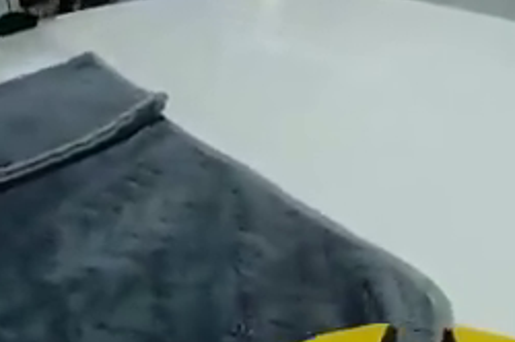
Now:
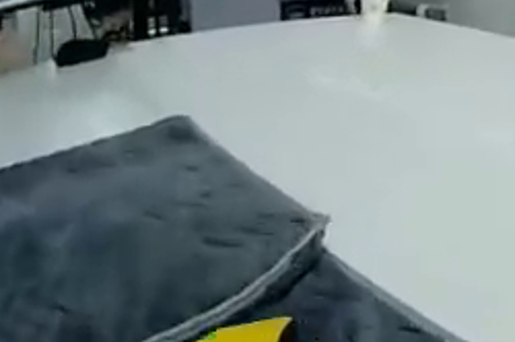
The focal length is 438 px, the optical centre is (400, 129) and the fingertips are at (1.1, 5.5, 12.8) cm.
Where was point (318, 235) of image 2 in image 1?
[154, 104]
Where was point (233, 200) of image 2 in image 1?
[111, 95]
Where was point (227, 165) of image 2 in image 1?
[111, 77]
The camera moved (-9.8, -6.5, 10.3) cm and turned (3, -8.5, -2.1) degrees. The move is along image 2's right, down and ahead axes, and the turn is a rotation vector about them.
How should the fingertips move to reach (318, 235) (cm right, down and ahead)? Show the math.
Match in image 1: (154, 104)
Lens distortion: too large to triangulate
Depth ≈ 21.8 cm
Right of the camera ≈ -4.2 cm
Down from the camera ≈ 5.5 cm
Offset = (right, down, depth) - fingertips = (-4.2, 5.5, 21.8) - (1.1, 5.5, 12.8) = (-5.3, 0.0, 9.0) cm
Is that point where the fingertips would close? no
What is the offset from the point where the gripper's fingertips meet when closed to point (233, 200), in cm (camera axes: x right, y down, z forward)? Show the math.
Match in image 1: (111, 95)
Lens distortion: too large to triangulate
Depth ≈ 25.8 cm
Right of the camera ≈ -10.5 cm
Down from the camera ≈ 4.5 cm
Offset = (right, down, depth) - fingertips = (-10.5, 4.5, 25.8) - (1.1, 5.5, 12.8) = (-11.6, -1.0, 13.0) cm
Is that point where the fingertips would close? no
